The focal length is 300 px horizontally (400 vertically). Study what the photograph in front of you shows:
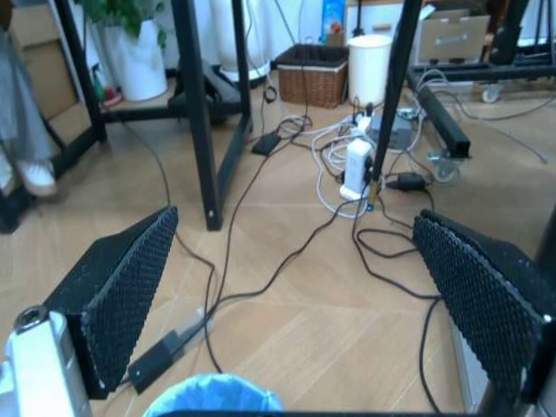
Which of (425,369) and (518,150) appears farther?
(518,150)

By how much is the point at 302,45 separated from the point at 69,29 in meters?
1.34

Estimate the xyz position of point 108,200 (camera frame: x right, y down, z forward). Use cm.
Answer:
(-73.5, -2.5, 127.8)

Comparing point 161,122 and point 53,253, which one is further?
point 161,122

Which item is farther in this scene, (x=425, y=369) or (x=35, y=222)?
(x=35, y=222)

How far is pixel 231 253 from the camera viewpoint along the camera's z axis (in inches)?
38.71

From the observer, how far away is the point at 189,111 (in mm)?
900

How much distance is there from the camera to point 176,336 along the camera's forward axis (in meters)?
0.76

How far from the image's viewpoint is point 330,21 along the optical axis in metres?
2.14

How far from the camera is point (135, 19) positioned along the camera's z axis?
1914mm

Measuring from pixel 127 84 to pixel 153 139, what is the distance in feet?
2.25

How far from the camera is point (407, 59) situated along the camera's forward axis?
830 mm

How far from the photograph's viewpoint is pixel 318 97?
1801mm

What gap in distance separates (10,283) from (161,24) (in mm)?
1710

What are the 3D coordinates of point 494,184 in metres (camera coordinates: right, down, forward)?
(0.831, -0.069, 1.153)

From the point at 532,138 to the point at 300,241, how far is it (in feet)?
3.89

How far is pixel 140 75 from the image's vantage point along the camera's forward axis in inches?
83.11
